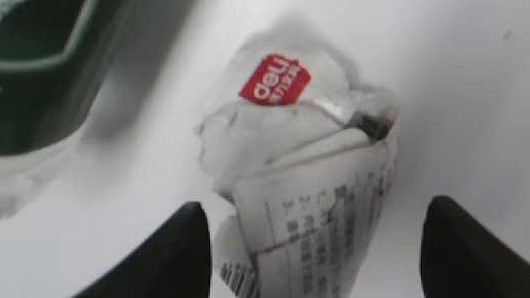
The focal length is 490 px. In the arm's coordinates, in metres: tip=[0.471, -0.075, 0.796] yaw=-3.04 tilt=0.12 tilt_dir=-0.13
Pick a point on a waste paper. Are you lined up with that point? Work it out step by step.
Waste paper: at (300, 204)
Where the gripper would land: (317, 239)
Gap right in the image ≈ -0.004 m
Gap up in the image ≈ 0.013 m
Image right, in the arm's axes = (cos(yaw), sin(yaw)) = (cos(-3.04), sin(-3.04)) = (-0.995, -0.101)
Image up, in the arm's axes = (-sin(yaw), cos(yaw)) = (0.101, -0.995)
Move = gap right × image right + gap up × image up = -0.004 × (-0.995, -0.101) + 0.013 × (0.101, -0.995) = (0.005, -0.013) m
Goal = tip + move = (0.471, -0.075) + (0.005, -0.013) = (0.476, -0.088) m
Length of the move = √(0.005² + (-0.013)²) = 0.014 m
Lined up (within 0.02 m)? 0.014 < 0.02, so yes
